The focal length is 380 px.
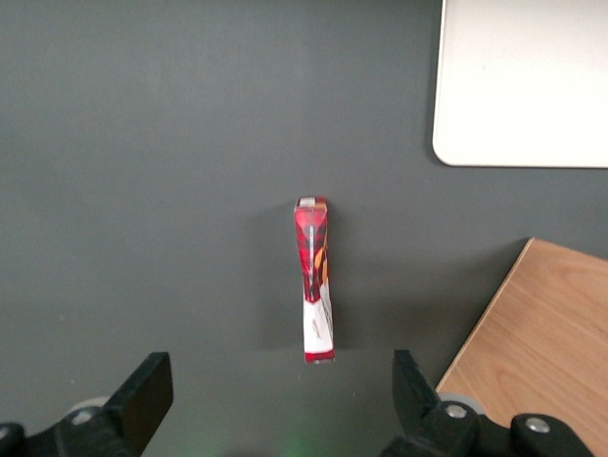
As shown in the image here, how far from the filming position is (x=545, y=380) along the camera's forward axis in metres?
0.434

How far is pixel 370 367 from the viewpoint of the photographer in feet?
2.033

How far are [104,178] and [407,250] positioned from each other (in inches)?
18.37

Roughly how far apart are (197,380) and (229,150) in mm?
375

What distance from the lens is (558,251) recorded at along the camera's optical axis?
508 millimetres

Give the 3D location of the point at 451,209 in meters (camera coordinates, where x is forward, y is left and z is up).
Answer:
(0.571, -0.223, 0.029)

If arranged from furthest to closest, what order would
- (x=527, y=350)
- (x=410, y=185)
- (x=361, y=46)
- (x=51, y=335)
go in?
(x=51, y=335) → (x=410, y=185) → (x=361, y=46) → (x=527, y=350)

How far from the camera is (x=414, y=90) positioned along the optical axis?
1.764 ft

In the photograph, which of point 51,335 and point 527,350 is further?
point 51,335

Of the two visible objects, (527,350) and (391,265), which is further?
(391,265)

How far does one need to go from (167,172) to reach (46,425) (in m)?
0.482

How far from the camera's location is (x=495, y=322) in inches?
21.89

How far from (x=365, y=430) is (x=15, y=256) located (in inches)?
24.74

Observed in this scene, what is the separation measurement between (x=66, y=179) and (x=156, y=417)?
541mm

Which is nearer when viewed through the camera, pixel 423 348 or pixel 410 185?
pixel 410 185

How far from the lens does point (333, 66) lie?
0.531m

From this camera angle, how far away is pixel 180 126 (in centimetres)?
54.6

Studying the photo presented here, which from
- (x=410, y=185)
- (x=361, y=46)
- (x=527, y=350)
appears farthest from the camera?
(x=410, y=185)

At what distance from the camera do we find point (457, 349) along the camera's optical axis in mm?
614

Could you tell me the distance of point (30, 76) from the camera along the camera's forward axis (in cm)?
53.2

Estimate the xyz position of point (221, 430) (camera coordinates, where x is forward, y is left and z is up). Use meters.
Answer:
(0.641, 0.140, -0.343)

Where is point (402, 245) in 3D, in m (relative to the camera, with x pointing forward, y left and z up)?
(0.581, -0.152, -0.026)

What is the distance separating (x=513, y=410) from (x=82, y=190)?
65.4 centimetres
